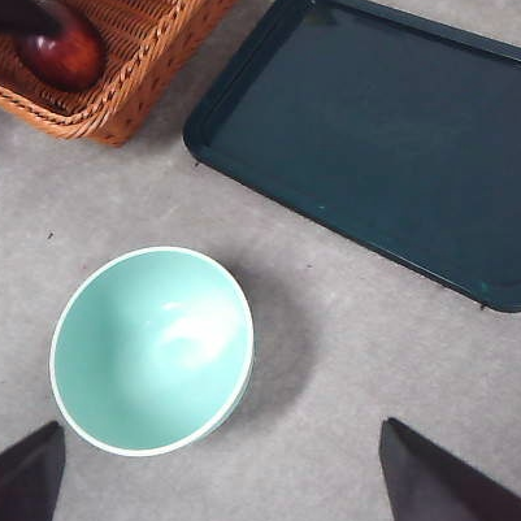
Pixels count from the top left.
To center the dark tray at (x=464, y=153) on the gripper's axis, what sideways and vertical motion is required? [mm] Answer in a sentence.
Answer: Adjust 150 millimeters to the right and 24 millimeters up.
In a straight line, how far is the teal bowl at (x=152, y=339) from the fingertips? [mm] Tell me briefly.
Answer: Estimated at 262 millimeters.
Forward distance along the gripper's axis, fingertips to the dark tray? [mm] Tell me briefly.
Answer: Approximately 269 millimeters.
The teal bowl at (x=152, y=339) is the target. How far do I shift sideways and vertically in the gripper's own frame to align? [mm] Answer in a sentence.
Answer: The in-plane displacement from the gripper axis to the teal bowl at (x=152, y=339) amounts to 46 millimeters to the left and 91 millimeters down.
